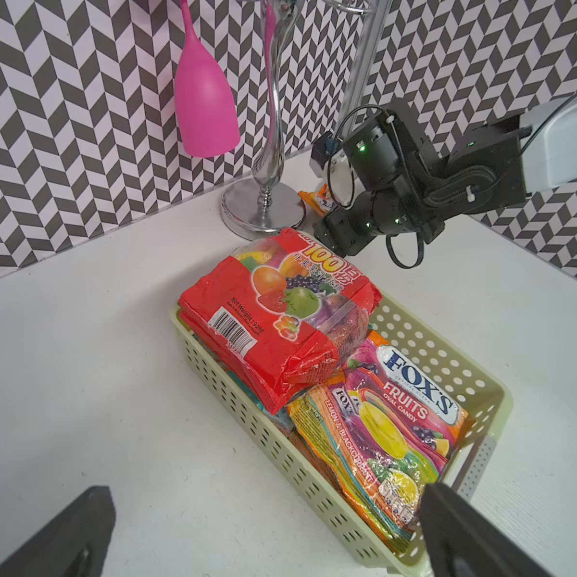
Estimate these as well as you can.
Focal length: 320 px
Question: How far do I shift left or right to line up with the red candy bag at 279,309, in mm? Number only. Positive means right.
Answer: 31

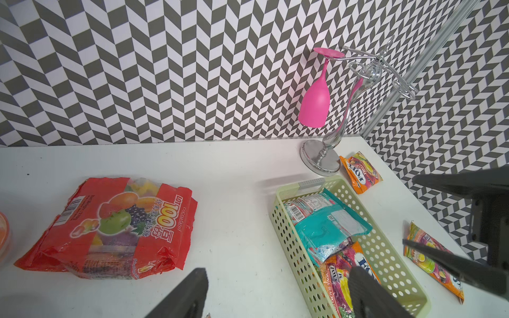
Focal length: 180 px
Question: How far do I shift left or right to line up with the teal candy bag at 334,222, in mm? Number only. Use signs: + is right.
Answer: 146

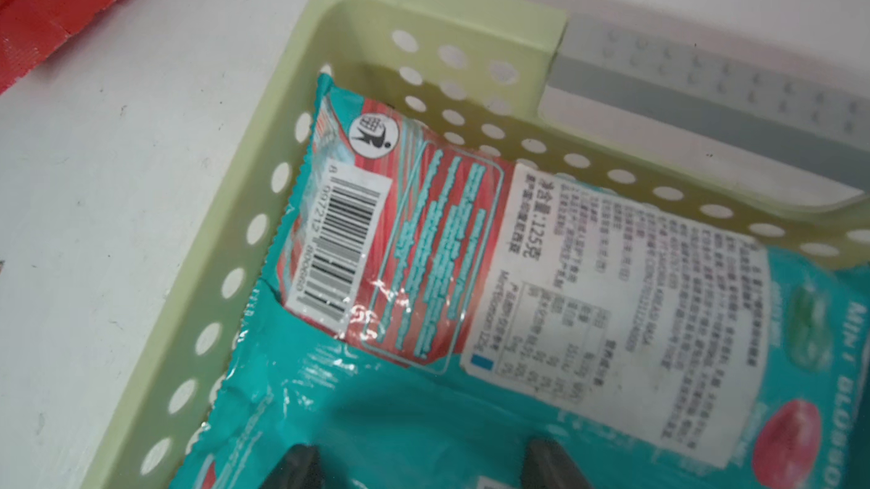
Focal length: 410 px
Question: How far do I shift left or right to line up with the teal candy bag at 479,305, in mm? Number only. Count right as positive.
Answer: 15

